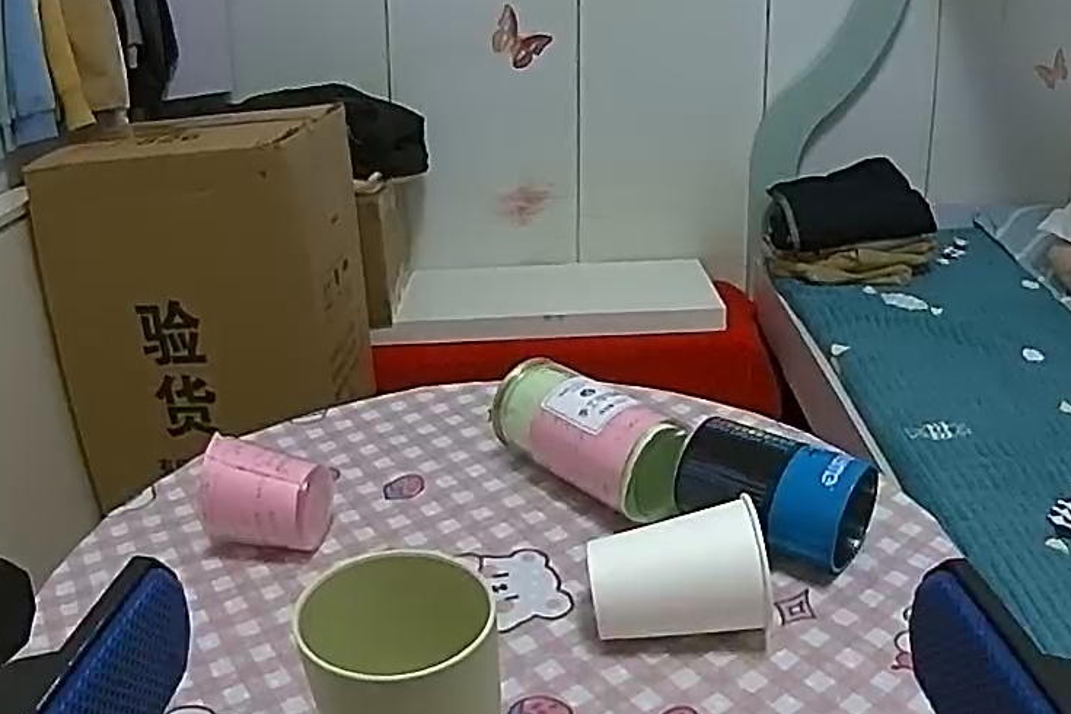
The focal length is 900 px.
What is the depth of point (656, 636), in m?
0.44
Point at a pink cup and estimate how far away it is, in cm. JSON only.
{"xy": [255, 496], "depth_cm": 50.9}
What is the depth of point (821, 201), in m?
1.69
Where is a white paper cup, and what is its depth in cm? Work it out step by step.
Location: (692, 574)
Edge pixels: (590, 587), (767, 561)
Size in pixels = √((767 − 590)² + (587 − 561)²) = 179 px
Physical size ≈ 8.8 cm
Distance from the camera = focal length × physical size ÷ size in pixels = 900 × 8.8 ÷ 179 = 44.2 cm
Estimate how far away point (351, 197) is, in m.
1.50
